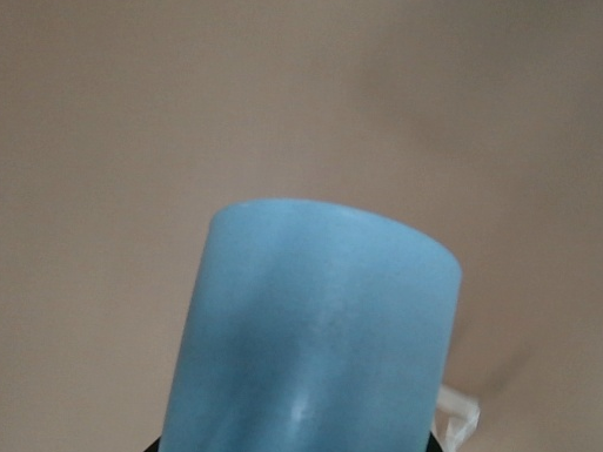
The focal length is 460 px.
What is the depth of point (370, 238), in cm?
10.3
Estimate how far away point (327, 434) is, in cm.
10.1
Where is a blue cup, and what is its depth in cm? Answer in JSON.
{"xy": [310, 368], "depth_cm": 10.1}
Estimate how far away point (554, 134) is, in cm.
37.4
